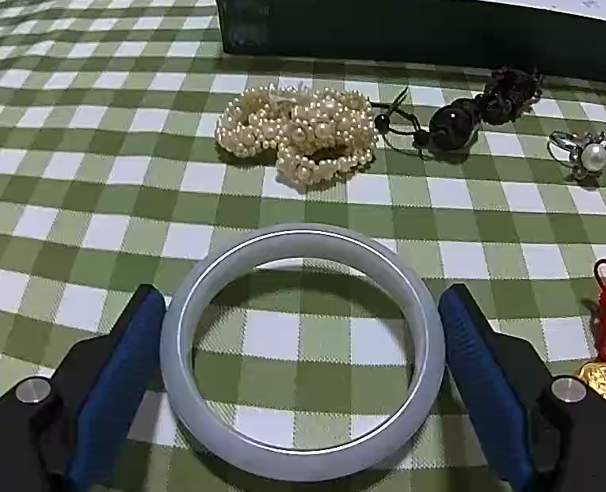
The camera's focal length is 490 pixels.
1. At what distance from the camera does the spot at pixel (423, 123) appear? Report lengths in cm. Round it. Answer in a sentence.
It's about 19 centimetres away.
2. Is it the spot at pixel (367, 271) or the spot at pixel (196, 459) that's farther from the camera? Answer in a sentence.
The more distant is the spot at pixel (367, 271).
3. Which is nearer to the camera, would you say: the spot at pixel (419, 396) or the spot at pixel (172, 69)? Tell me briefly.
The spot at pixel (419, 396).
